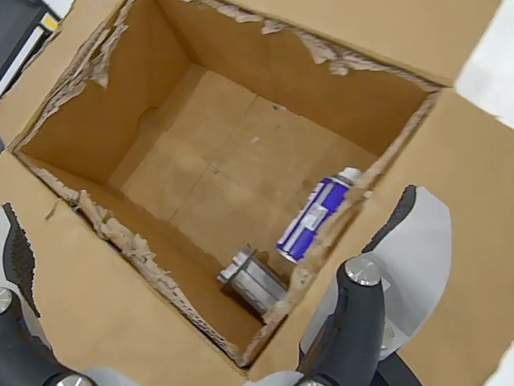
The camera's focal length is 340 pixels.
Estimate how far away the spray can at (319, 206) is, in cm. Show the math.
Physical span ≈ 11.3 cm
Edges: (283, 256), (349, 167)
Apparent span = √((349 − 283)² + (256 − 167)²) = 111 px
Depth = focal length × physical span / apparent span = 340 × 11.3 / 111 = 34.6 cm
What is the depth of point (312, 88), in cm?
33.9
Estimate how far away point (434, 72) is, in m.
0.224
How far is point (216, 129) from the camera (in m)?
0.449
